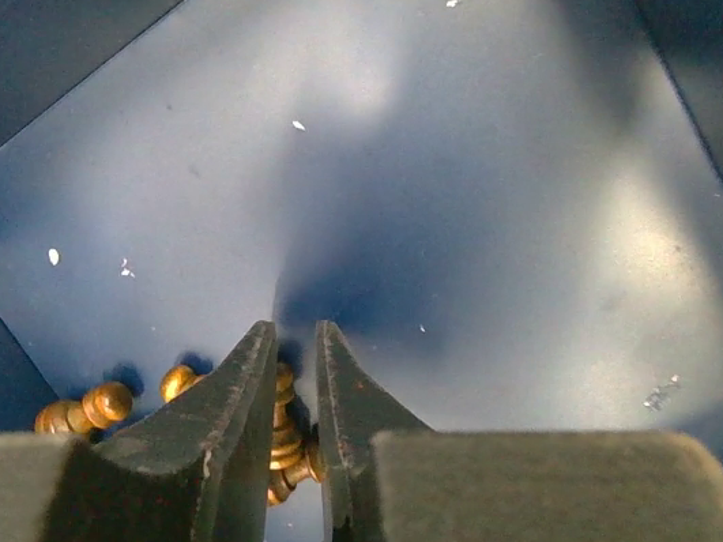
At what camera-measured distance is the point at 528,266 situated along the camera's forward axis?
0.473 feet

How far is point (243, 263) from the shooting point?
0.154 meters

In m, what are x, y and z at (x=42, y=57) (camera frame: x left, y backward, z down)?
(0.067, -0.118, -0.045)

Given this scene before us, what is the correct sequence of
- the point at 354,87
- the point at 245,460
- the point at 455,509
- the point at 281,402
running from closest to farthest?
1. the point at 455,509
2. the point at 245,460
3. the point at 354,87
4. the point at 281,402

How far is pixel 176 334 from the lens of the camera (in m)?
0.164

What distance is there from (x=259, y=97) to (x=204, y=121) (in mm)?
16

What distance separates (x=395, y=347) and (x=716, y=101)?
0.290 feet

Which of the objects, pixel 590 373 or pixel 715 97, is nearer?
pixel 715 97

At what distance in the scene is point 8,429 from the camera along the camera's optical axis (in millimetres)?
156

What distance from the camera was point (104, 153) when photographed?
150mm

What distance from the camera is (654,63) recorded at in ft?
0.416

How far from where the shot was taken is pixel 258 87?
140 millimetres

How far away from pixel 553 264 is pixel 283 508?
106 mm

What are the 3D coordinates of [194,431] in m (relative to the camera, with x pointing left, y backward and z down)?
(0.023, -0.079, 0.022)

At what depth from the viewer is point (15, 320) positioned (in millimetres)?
170

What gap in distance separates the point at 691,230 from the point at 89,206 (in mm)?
149

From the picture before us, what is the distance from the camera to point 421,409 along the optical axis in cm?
16.0

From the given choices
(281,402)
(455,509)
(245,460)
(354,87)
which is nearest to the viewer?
(455,509)

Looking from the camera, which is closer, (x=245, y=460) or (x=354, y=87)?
(x=245, y=460)

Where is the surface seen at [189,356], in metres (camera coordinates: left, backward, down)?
(0.049, -0.166, 0.024)

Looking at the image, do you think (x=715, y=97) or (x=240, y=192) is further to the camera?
(x=240, y=192)

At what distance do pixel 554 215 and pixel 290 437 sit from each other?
89 millimetres

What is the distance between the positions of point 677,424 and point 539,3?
0.106 meters
